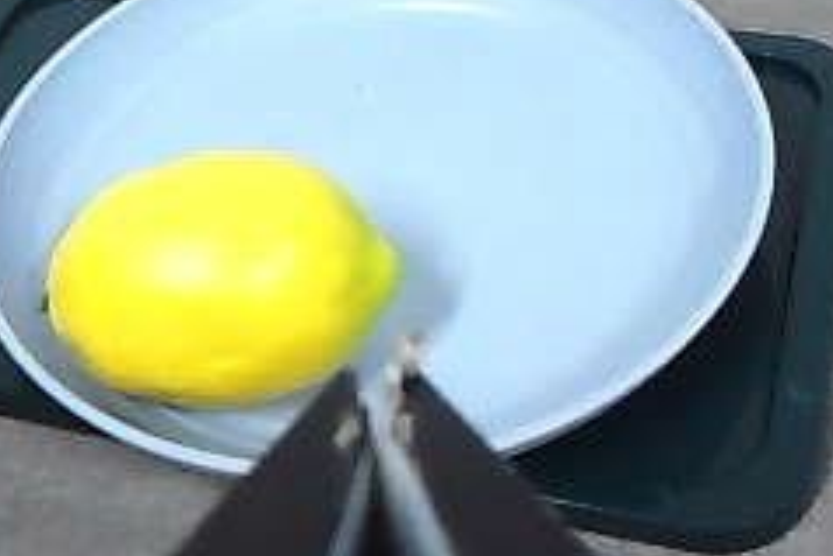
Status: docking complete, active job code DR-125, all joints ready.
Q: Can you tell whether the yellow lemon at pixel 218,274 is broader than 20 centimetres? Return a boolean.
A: false
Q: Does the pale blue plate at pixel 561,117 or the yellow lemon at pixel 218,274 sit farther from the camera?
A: the pale blue plate
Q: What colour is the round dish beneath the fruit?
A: Pale blue
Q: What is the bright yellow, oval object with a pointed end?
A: It is a lemon.
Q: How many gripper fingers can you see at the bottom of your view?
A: Two fingers
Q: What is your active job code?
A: My active job code is DR-125.
